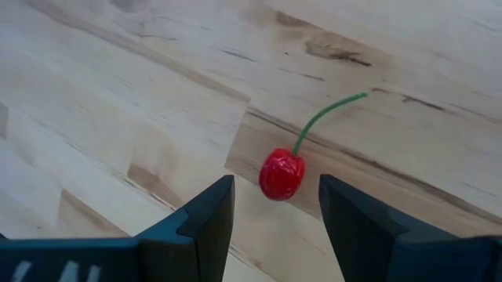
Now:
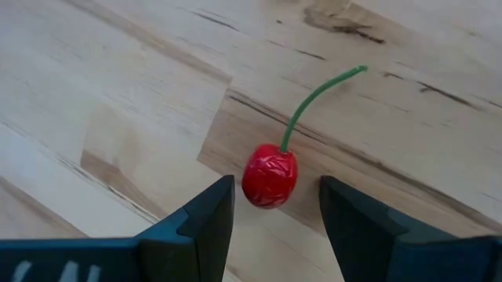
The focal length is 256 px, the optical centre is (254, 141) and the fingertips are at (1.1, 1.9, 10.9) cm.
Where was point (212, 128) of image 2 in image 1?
[235, 140]
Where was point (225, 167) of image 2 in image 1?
[247, 171]
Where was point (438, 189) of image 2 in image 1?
[428, 183]
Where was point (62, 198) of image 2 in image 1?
[111, 205]
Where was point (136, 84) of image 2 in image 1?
[174, 107]
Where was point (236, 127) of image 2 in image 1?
[255, 137]
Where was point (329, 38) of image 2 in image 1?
[327, 64]
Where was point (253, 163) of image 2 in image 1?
[268, 164]
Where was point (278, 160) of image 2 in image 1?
[288, 161]
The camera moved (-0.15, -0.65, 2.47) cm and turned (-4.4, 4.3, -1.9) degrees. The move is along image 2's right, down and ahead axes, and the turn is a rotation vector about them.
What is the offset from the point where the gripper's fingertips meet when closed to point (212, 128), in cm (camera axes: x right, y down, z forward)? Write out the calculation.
Match in image 1: (235, 140)
Lens distortion: small
Corrected for the turn = (235, 140) rotated by (4.4, -4.3, 1.9) degrees = (216, 119)
Parallax in y = 119 - 128 = -9 px, too small to triangulate
Depth by eye ~ 11.7 cm
Right of the camera = (x - centre x) * depth / focal length = (212 - 254) * 11.7 / 256 = -1.9 cm
Down from the camera = (y - centre y) * depth / focal length = (128 - 141) * 11.7 / 256 = -0.6 cm
From the fingertips = (right, down, depth) - fingertips = (-1.9, -0.6, 11.7) - (1.1, 1.9, 10.9) = (-3.0, -2.5, 0.8) cm
Between the fingers? no
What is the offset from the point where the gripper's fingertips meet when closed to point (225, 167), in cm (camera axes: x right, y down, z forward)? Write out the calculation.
Match in image 1: (247, 171)
Lens distortion: small
Corrected for the turn = (247, 171) rotated by (4.4, -4.3, 1.9) degrees = (227, 151)
Parallax in y = 151 - 167 = -16 px
Pixels from centre = 151 - 141 = 10 px
Depth = (focal length * move down - pixels from centre * move ahead) / parallax = (256 * (-0.65) - 10 * 2.47) / (-16) = (-166.4 - 24.7) / (-16) = -191.1 / (-16) = 11.9 cm
Right of the camera = (x - centre x) * depth / focal length = (225 - 254) * 11.9 / 256 = -1.3 cm
Down from the camera = (y - centre y) * depth / focal length = (167 - 141) * 11.9 / 256 = 1.2 cm
From the fingertips = (right, down, depth) - fingertips = (-1.3, 1.2, 11.9) - (1.1, 1.9, 10.9) = (-2.4, -0.7, 1.0) cm
Between the fingers? maybe
